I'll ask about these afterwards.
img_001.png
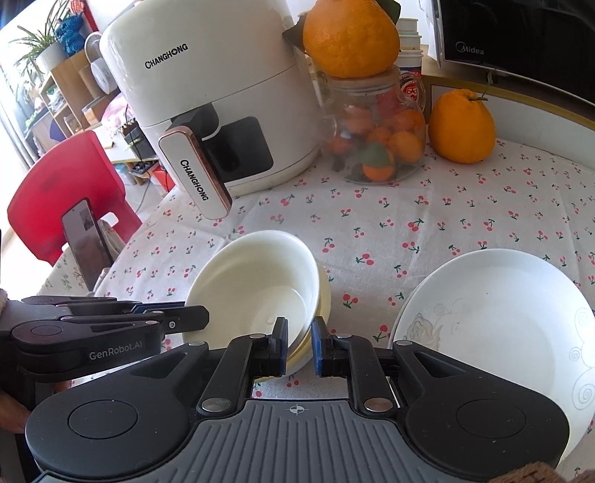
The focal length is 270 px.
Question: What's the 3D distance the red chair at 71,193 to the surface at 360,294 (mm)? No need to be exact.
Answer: 505 millimeters

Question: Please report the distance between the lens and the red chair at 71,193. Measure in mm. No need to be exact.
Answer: 369 millimeters

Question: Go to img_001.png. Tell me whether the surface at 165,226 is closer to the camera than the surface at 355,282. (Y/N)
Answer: N

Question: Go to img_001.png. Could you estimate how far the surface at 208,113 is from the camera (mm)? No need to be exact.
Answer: 248 millimeters

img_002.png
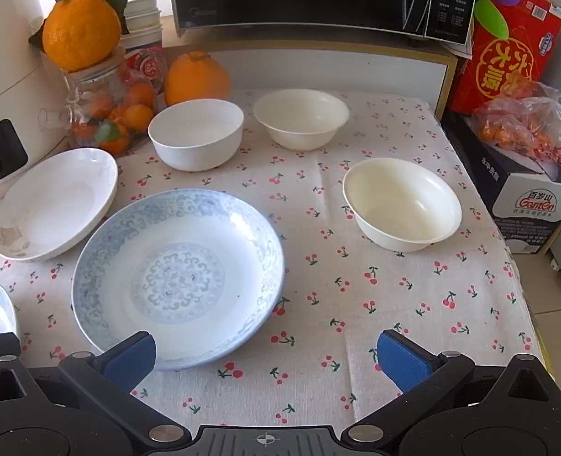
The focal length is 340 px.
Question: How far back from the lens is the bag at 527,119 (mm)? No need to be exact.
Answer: 505 millimeters

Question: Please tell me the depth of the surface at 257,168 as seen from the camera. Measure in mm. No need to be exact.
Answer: 377 millimeters

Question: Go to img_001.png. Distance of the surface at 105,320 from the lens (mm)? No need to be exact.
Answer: 125 millimeters

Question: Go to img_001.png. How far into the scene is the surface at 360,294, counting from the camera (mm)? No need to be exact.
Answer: 230 millimeters

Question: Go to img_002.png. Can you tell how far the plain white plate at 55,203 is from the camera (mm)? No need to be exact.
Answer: 339 millimeters

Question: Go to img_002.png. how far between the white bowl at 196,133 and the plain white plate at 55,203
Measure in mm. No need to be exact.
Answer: 194 millimeters

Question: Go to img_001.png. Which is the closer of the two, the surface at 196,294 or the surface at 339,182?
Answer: the surface at 196,294

